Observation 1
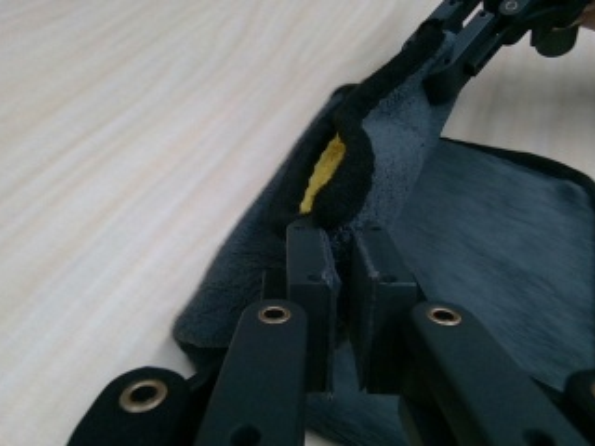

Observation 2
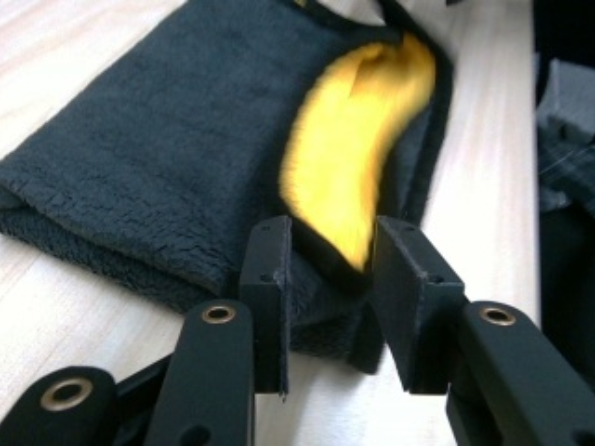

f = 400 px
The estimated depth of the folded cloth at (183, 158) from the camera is 16 cm.
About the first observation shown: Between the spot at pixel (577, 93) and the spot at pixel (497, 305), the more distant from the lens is the spot at pixel (577, 93).
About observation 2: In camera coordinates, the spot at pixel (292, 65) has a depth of 21 cm.
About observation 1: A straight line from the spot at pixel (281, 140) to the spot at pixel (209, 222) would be 8 cm long.
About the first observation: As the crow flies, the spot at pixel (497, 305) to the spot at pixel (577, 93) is 23 cm.
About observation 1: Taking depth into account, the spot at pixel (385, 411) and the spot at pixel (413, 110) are 13 cm apart.
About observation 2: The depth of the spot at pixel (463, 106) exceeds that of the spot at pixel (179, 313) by 9 cm.
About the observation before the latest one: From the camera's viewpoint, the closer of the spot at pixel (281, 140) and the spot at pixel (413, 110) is the spot at pixel (413, 110).
